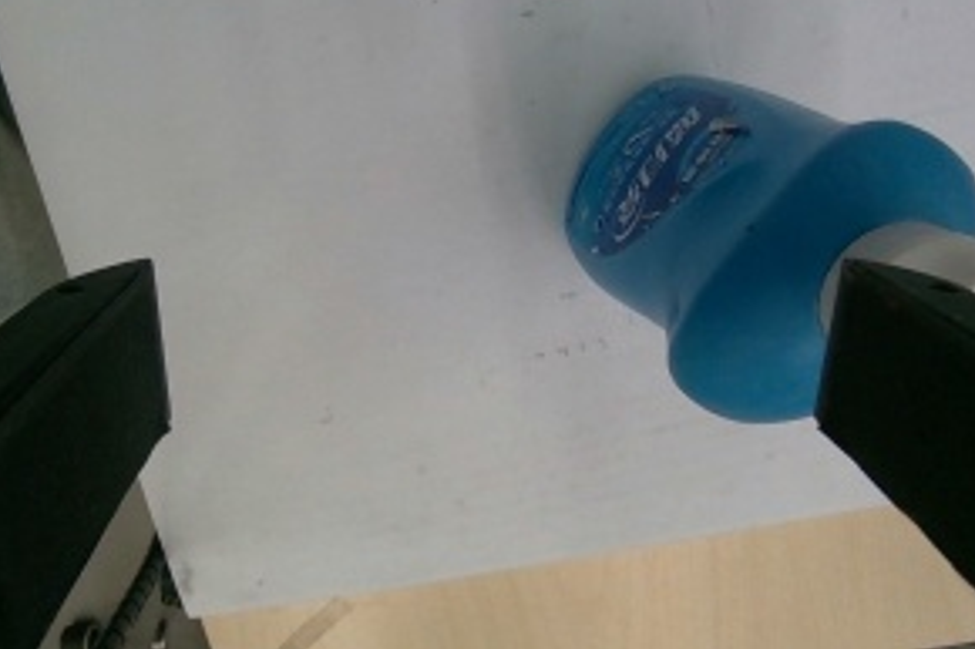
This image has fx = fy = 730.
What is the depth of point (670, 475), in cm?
36.4
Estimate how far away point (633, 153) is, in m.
0.267
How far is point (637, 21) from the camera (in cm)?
30.7
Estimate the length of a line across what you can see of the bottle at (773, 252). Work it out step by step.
Physical size ≈ 7.5 cm
Edge pixels: (665, 332), (931, 137)
Size in pixels = √((931 - 665)² + (332 - 137)²) = 330 px
